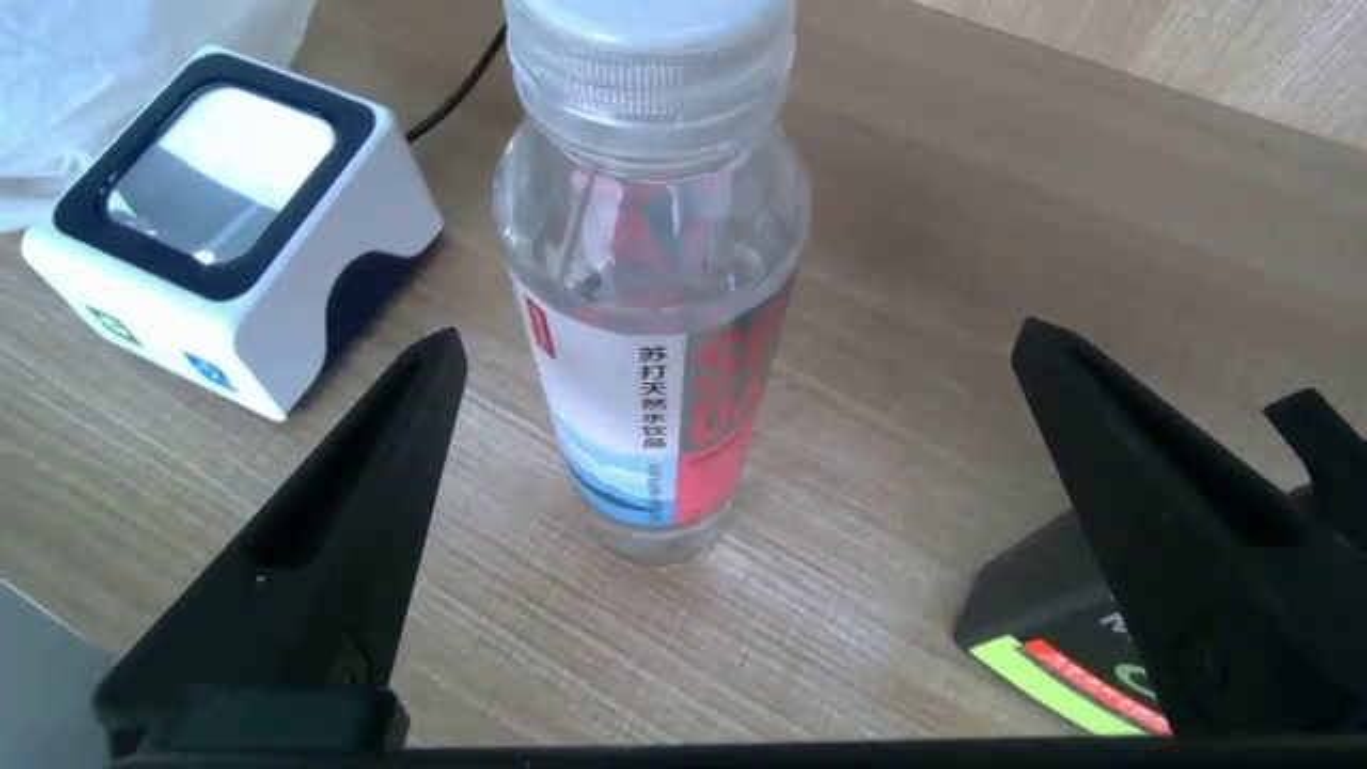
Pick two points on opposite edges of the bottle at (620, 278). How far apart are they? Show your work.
Physical size ~ 5.2 cm
Endpoints: (511, 278), (793, 278)
Size in pixels = 793 - 511 = 282 px
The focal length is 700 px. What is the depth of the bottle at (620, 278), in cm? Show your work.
Distance from the camera = focal length * physical size / size in pixels = 700 * 5.2 / 282 = 12.9 cm
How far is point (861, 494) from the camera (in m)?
0.267
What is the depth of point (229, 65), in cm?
28.7
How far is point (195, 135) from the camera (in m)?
0.270
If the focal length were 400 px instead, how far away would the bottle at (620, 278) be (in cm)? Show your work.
Distance from the camera = focal length * physical size / size in pixels = 400 * 5.2 / 282 = 7.4 cm
